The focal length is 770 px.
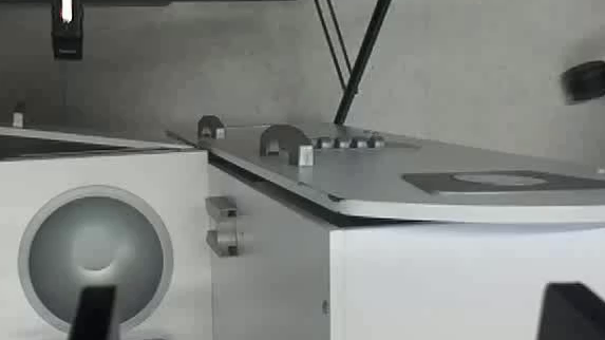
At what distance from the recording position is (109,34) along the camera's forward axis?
3.901ft

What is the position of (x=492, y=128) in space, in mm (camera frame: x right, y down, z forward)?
(320, -68, 1397)

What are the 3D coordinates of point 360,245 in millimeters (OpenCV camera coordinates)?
(33, 44, 457)

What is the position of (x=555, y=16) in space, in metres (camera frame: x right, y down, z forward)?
(0.421, -0.256, 1.410)

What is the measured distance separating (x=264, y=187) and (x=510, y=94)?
0.884m

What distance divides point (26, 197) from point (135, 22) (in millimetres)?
506

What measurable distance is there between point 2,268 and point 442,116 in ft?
2.739

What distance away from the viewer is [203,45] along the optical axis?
4.035ft

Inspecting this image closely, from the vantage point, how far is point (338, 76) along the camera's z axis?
1.295m

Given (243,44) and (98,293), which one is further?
(243,44)

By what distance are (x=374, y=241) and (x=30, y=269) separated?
45.0 centimetres

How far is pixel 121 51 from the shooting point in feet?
3.926

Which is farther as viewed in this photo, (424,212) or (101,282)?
(101,282)

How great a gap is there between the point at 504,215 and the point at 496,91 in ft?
3.212

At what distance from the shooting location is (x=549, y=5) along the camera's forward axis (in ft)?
4.610

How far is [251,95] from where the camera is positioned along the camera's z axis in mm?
1258

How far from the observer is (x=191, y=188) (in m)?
0.811

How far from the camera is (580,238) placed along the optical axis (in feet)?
1.609

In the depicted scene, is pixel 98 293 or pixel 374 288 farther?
pixel 374 288

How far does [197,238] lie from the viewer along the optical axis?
0.819 metres

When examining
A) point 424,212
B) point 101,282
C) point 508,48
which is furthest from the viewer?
point 508,48

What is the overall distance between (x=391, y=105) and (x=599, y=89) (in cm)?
35.5

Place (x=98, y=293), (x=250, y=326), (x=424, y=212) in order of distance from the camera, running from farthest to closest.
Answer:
(x=250, y=326)
(x=424, y=212)
(x=98, y=293)
